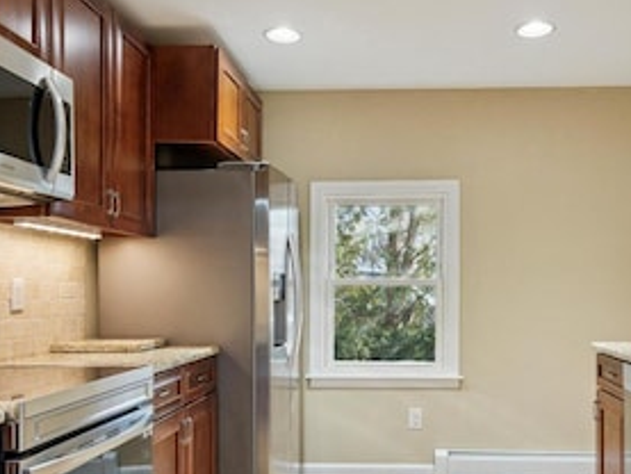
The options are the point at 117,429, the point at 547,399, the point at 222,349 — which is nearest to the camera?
the point at 117,429

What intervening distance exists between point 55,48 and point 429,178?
7.53 feet

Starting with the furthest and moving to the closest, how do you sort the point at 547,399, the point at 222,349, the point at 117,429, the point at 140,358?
the point at 547,399
the point at 222,349
the point at 140,358
the point at 117,429

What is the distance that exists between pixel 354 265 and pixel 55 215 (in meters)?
2.12

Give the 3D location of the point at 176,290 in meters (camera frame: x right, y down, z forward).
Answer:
(-0.63, 0.25, 3.29)

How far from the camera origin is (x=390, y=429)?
4.08m

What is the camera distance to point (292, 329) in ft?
12.0

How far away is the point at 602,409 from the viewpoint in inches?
111

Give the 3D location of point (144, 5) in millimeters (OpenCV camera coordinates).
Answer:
(-700, -958, 3069)

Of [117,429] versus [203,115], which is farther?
[203,115]

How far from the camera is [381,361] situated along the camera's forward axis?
4.21 m

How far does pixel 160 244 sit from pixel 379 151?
5.01ft

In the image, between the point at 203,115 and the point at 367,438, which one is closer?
the point at 203,115

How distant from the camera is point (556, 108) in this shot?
13.4ft

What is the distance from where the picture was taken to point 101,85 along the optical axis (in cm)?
289

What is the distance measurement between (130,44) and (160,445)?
171 cm

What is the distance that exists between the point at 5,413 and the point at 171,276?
1.72m

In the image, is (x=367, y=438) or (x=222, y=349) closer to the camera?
(x=222, y=349)

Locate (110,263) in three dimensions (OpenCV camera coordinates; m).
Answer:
(-0.94, 0.13, 3.34)

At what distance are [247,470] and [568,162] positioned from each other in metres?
2.50

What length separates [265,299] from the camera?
329 cm

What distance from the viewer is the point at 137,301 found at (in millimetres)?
3310

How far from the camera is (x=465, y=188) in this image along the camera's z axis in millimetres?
4139
